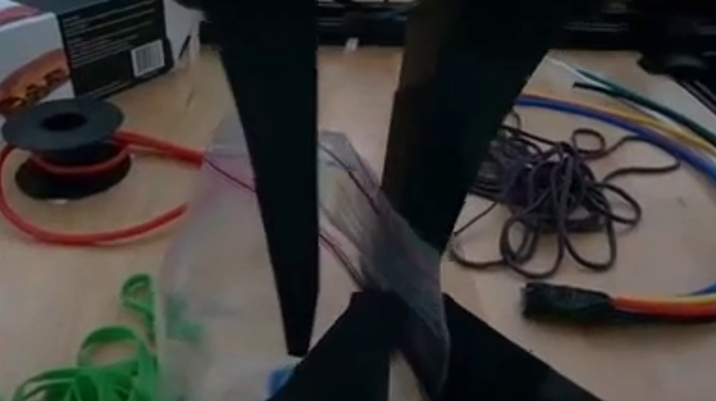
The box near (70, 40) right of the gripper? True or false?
False

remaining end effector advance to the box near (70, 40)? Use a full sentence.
The forward distance from the fingertips along the tool axis to the box near (70, 40) is 337 mm.

